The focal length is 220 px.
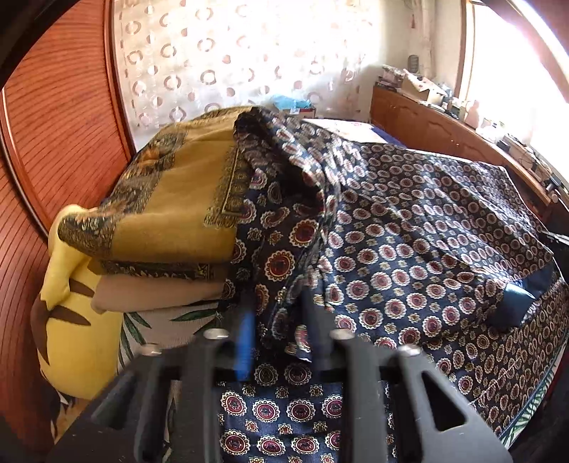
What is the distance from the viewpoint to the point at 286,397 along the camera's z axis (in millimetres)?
95

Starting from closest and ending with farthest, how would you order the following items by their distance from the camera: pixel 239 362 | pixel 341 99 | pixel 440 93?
pixel 239 362, pixel 440 93, pixel 341 99

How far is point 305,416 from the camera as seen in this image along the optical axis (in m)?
0.088

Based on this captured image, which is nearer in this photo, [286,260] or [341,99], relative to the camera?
[286,260]

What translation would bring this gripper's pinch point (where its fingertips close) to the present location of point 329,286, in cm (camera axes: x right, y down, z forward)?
(3.3, -0.4, 1.0)

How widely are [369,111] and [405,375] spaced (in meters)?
2.325

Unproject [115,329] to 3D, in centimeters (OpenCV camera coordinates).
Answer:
(-12.2, 6.7, 12.0)

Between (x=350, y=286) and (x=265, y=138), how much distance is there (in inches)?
5.00

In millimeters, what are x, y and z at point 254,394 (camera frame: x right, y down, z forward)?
(-13, 83, 96)

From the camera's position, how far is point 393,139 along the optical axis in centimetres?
108.7

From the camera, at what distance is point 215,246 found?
11.5 cm

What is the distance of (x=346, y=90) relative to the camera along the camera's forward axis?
1.589 meters

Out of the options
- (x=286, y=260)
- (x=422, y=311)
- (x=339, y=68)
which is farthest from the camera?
(x=339, y=68)

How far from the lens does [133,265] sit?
11.8cm

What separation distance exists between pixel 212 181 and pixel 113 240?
0.256 ft

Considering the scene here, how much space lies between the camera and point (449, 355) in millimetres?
100

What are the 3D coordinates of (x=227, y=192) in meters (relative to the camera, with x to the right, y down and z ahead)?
(-0.033, -0.030, 0.135)

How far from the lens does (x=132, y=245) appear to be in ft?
0.351

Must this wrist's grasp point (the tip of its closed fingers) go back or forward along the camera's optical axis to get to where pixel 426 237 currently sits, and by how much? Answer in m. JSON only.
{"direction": "forward", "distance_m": 0.034}

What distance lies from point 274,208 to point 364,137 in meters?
1.165

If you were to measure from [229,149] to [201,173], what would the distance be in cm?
3.7

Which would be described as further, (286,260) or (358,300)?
(358,300)

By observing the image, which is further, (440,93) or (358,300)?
(440,93)

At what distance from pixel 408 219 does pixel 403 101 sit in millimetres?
1833

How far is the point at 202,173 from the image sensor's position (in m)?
0.154

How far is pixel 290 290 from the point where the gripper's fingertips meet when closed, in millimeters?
32

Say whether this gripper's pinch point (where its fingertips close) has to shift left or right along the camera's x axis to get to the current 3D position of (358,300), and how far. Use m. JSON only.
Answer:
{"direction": "right", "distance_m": 0.053}
